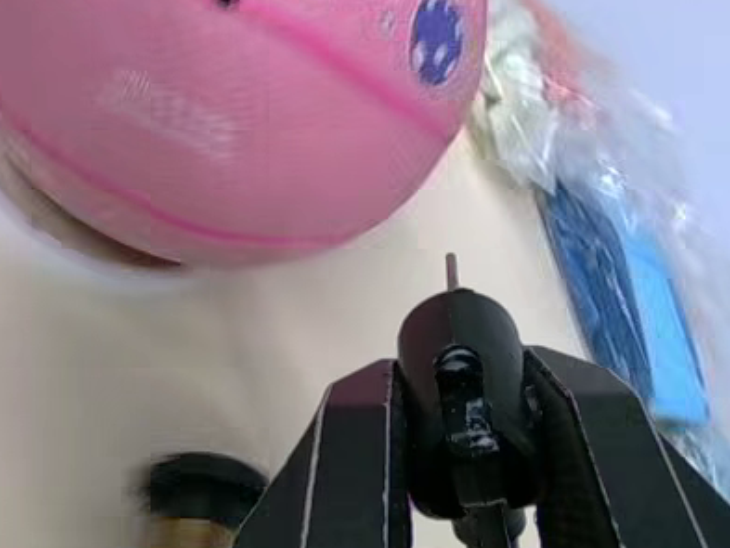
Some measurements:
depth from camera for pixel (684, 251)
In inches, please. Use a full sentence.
The distance between the lens and pixel (684, 251) is 24.4 inches.

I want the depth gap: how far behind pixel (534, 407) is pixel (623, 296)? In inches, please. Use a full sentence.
Relative to pixel (534, 407), pixel (623, 296) is further back by 16.8 inches.

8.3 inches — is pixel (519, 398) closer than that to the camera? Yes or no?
Yes.

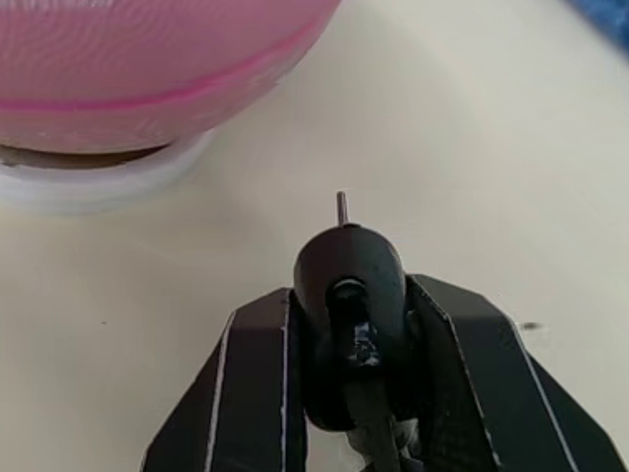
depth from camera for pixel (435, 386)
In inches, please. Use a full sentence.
The distance between the lens and pixel (435, 386) is 3.2 inches.

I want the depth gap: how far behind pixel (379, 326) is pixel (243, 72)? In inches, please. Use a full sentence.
Relative to pixel (379, 326), pixel (243, 72) is further back by 3.0 inches.

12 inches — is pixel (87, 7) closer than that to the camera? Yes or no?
Yes.

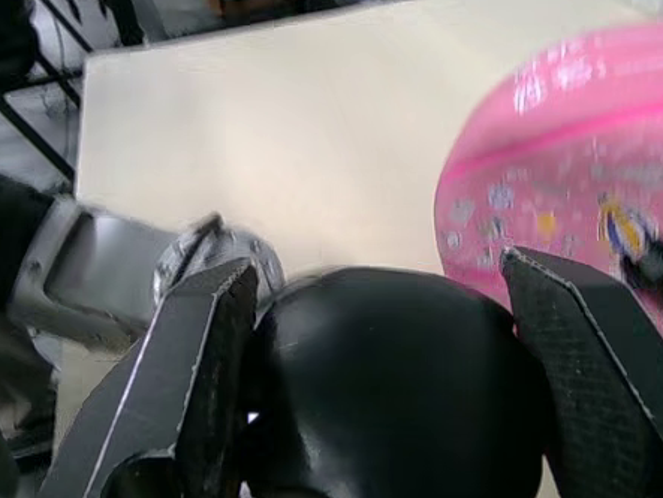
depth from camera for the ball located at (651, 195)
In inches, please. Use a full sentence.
The distance between the lens and the ball located at (651, 195) is 7.7 inches.

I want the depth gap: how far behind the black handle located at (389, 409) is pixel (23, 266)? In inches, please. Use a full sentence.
Relative to the black handle located at (389, 409), pixel (23, 266) is further back by 6.8 inches.

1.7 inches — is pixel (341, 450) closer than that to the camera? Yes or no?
No.

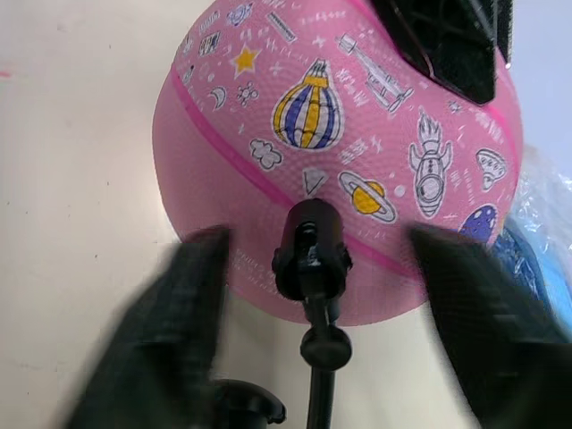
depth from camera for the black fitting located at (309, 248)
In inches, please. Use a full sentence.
The distance between the lens and the black fitting located at (309, 248) is 3.3 inches.

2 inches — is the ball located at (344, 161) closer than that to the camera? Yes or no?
No.

